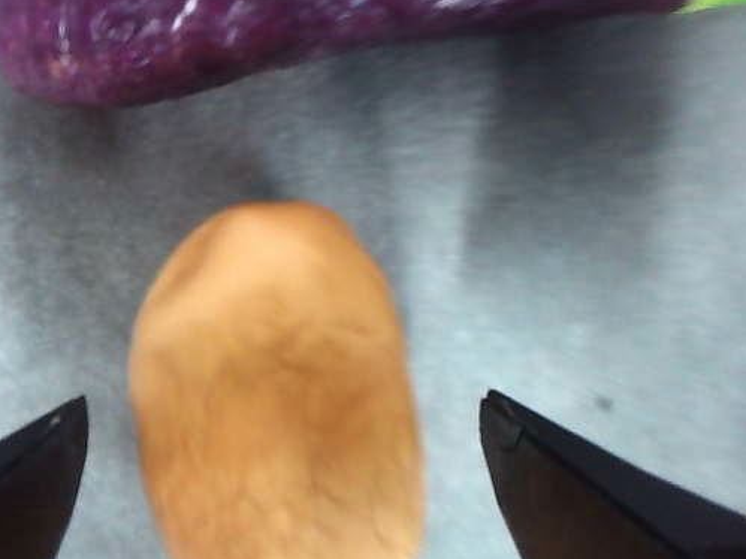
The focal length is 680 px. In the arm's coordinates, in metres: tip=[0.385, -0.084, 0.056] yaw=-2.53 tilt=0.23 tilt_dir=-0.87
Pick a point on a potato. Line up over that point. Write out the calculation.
Potato: pixel (275, 420)
Spot straight below the gripper: (285, 416)
Error right in the picture ≈ -0.001 m
Error up in the picture ≈ 0.003 m
Picture right, in the arm's axes = (cos(yaw), sin(yaw)) = (cos(-2.53), sin(-2.53)) = (-0.819, -0.574)
Picture up, in the arm's axes = (-sin(yaw), cos(yaw)) = (0.574, -0.819)
Move = error right × picture right + error up × picture up = -0.001 × (-0.819, -0.574) + 0.003 × (0.574, -0.819) = (0.003, -0.002) m
New position = tip + move = (0.385, -0.084) + (0.003, -0.002) = (0.388, -0.086) m
Distance to move = √(0.003² + (-0.002)²) = 0.004 m
Lined up before moving (within 0.02 m)? 0.004 < 0.02, so yes
